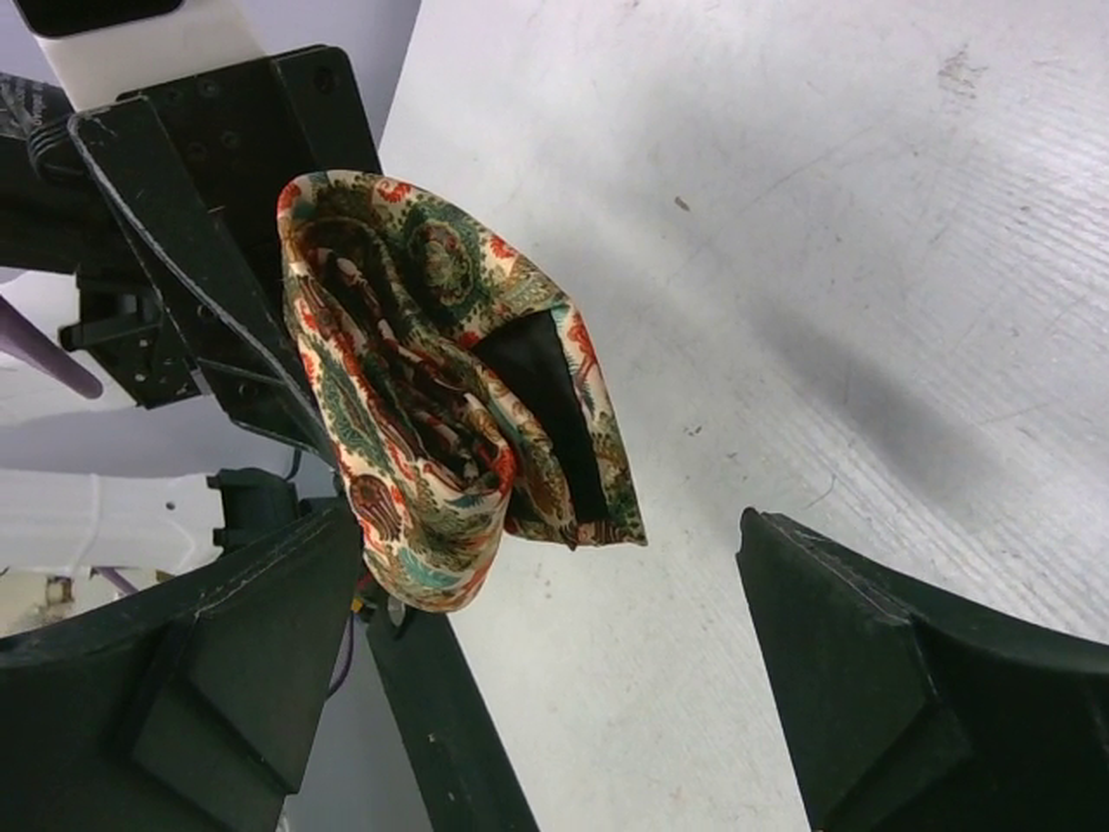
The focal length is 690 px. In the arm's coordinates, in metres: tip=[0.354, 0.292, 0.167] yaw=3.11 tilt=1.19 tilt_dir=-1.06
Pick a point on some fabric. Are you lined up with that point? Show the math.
Fabric: pixel (447, 356)
Going straight down, the gripper lands at: (537, 499)
Error right in the picture ≈ -0.015 m
Error up in the picture ≈ 0.032 m
Picture right, in the arm's axes = (cos(yaw), sin(yaw)) = (cos(3.11), sin(3.11)) = (-1.000, 0.032)
Picture up, in the arm's axes = (-sin(yaw), cos(yaw)) = (-0.032, -1.000)
Move = error right × picture right + error up × picture up = -0.015 × (-1.000, 0.032) + 0.032 × (-0.032, -1.000) = (0.014, -0.032) m
Goal = tip + move = (0.354, 0.292) + (0.014, -0.032) = (0.368, 0.260) m
Distance to move = √(0.014² + (-0.032)²) = 0.035 m
Lined up (within 0.02 m)? 0.035 ≥ 0.02, so no
